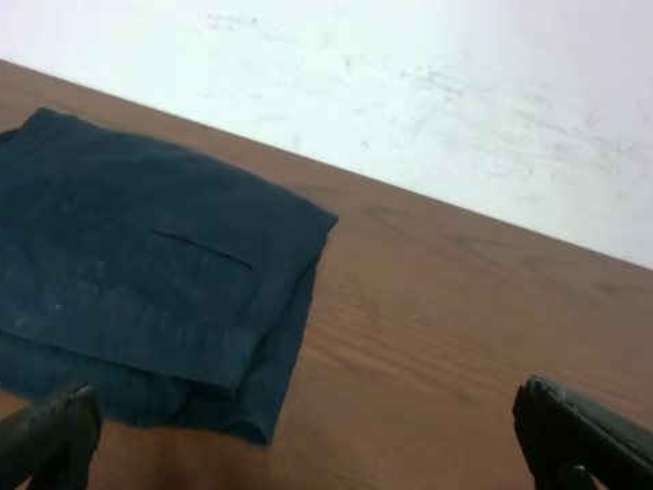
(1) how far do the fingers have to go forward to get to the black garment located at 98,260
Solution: The black garment located at 98,260: 16.8 centimeters.
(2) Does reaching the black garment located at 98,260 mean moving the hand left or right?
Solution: Easy: left.
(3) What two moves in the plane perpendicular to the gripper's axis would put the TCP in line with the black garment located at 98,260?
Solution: You'd move 12.9 centimeters to the left and 5.5 centimeters down.
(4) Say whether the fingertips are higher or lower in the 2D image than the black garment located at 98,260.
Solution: In the 2D image, the fingertips appear lower than the black garment located at 98,260.
